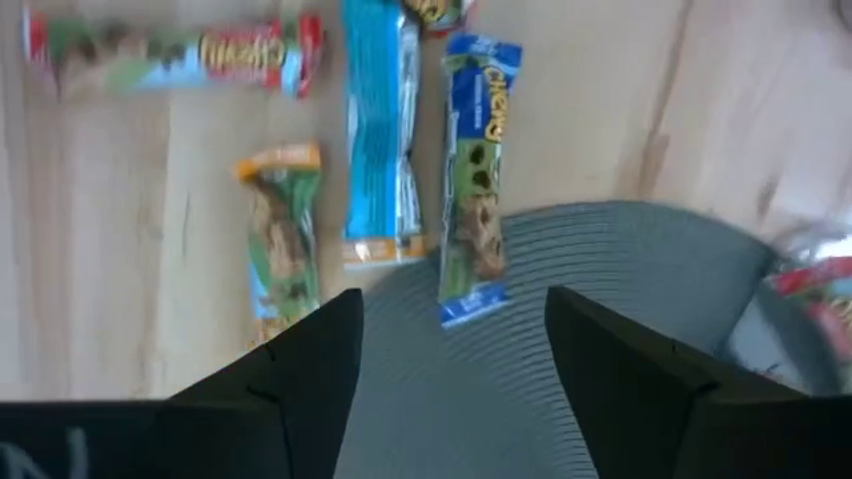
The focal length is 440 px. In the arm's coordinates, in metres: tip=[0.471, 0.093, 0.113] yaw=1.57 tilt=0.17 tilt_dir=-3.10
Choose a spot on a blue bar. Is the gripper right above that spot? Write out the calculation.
Blue bar: pixel (377, 133)
Going straight down, the gripper lands at: (447, 237)
Gap right in the picture: about -0.032 m
Gap up in the picture: about 0.048 m
Picture right, in the arm's axes = (cos(yaw), sin(yaw)) = (cos(1.57), sin(1.57)) = (0.001, 1.000)
Picture up, in the arm's axes = (-sin(yaw), cos(yaw)) = (-1.000, 0.001)
Move = gap right * picture right + gap up * picture up = -0.032 * (0.001, 1.000) + 0.048 * (-1.000, 0.001) = (-0.048, -0.032) m
Target = tip + move = (0.471, 0.093) + (-0.048, -0.032) = (0.423, 0.061) m
Distance to move = sqrt((-0.048)^2 + (-0.032)^2) = 0.058 m
Lined up (within 0.02 m)? 0.058 >= 0.02, so no
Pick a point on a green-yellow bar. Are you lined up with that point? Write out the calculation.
Green-yellow bar: pixel (280, 228)
Going straight down, the gripper lands at: (447, 237)
Gap right in the picture: about -0.078 m
Gap up in the picture: about 0.006 m
Picture right, in the arm's axes = (cos(yaw), sin(yaw)) = (cos(1.57), sin(1.57)) = (0.001, 1.000)
Picture up, in the arm's axes = (-sin(yaw), cos(yaw)) = (-1.000, 0.001)
Move = gap right * picture right + gap up * picture up = -0.078 * (0.001, 1.000) + 0.006 * (-1.000, 0.001) = (-0.006, -0.078) m
Target = tip + move = (0.471, 0.093) + (-0.006, -0.078) = (0.465, 0.015) m
Distance to move = sqrt((-0.006)^2 + (-0.078)^2) = 0.078 m
Lined up (within 0.02 m)? 0.078 >= 0.02, so no
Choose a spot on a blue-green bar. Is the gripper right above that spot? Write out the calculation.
Blue-green bar: pixel (474, 173)
Going straight down, the gripper lands at: (447, 237)
Gap right in the picture: about 0.011 m
Gap up in the picture: about 0.031 m
Picture right, in the arm's axes = (cos(yaw), sin(yaw)) = (cos(1.57), sin(1.57)) = (0.001, 1.000)
Picture up, in the arm's axes = (-sin(yaw), cos(yaw)) = (-1.000, 0.001)
Move = gap right * picture right + gap up * picture up = 0.011 * (0.001, 1.000) + 0.031 * (-1.000, 0.001) = (-0.031, 0.011) m
Target = tip + move = (0.471, 0.093) + (-0.031, 0.011) = (0.440, 0.104) m
Distance to move = sqrt((-0.031)^2 + 0.011^2) = 0.033 m
Lined up (within 0.02 m)? 0.033 >= 0.02, so no
